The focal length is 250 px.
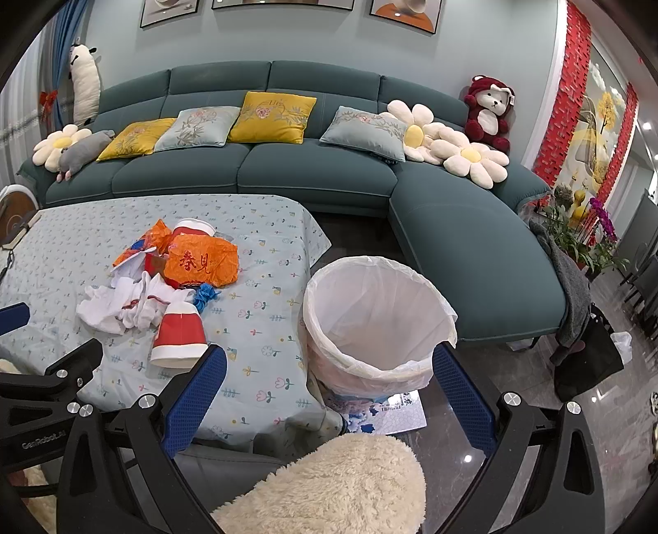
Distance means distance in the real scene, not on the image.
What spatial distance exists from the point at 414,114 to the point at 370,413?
1623 mm

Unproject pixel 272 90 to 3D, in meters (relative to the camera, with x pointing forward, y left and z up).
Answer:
(1.238, 0.362, 1.151)

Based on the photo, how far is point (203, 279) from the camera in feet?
1.272

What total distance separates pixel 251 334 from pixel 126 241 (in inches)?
16.11

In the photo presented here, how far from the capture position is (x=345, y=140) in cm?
112.3

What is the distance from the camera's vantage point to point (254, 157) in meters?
1.017

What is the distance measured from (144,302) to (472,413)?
428mm

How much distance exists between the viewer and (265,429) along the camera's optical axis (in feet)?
0.858

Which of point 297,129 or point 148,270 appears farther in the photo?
point 297,129

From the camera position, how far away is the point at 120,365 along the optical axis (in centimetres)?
26.0

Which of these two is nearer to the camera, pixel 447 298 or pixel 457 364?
pixel 457 364

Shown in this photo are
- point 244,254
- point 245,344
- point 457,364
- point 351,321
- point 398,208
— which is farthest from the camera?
point 398,208

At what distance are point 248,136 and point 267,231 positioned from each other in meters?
0.893

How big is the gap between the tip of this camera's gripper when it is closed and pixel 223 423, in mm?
227

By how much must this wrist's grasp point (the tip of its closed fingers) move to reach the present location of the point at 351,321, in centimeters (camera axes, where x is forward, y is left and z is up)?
(43.9, -4.6, -6.6)

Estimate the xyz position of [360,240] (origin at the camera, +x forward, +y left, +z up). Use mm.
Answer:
(1332, -154, 189)

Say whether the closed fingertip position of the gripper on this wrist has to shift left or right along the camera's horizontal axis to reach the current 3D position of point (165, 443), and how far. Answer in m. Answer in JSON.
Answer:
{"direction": "left", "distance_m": 0.053}

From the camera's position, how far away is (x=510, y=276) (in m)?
0.634

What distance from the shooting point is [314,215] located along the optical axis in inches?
56.11

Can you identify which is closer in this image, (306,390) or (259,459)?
(259,459)

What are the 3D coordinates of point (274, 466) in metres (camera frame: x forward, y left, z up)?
(0.221, 0.063, -0.211)

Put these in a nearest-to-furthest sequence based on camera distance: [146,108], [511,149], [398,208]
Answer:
1. [398,208]
2. [146,108]
3. [511,149]

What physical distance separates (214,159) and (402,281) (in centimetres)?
96.6

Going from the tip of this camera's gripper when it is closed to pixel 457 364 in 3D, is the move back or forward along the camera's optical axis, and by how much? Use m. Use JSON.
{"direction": "back", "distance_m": 0.040}

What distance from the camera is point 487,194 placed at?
1115 millimetres

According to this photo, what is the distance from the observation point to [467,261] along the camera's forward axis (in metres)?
0.649

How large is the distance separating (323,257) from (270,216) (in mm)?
618
